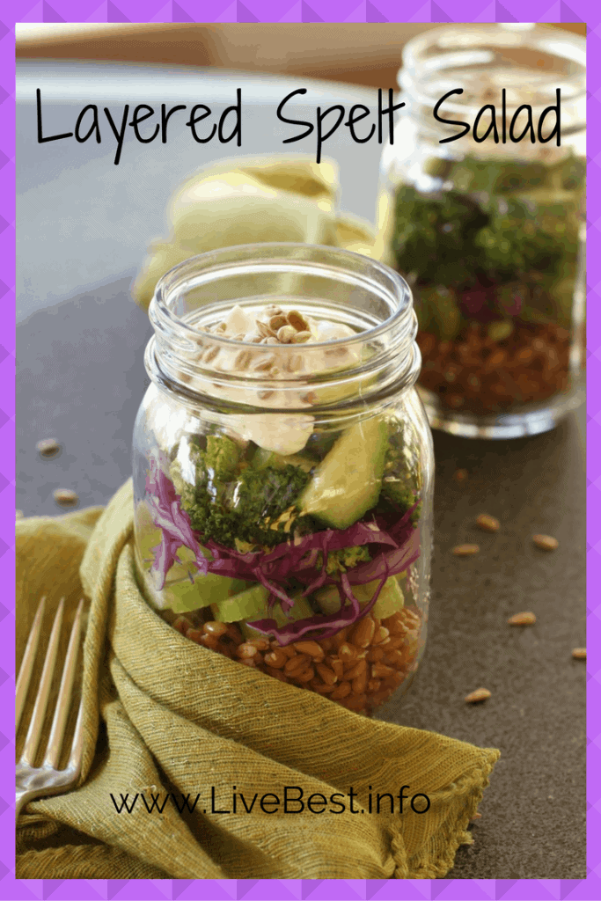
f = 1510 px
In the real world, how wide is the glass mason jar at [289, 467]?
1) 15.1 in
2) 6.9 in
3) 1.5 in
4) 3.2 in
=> 4
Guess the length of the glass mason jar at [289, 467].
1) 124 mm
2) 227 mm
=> 1
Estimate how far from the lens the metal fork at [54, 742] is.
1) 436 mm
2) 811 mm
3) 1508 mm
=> 1
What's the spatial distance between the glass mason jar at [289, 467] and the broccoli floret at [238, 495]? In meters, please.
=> 0.015 m.
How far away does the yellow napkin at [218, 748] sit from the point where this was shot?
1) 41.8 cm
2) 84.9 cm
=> 1
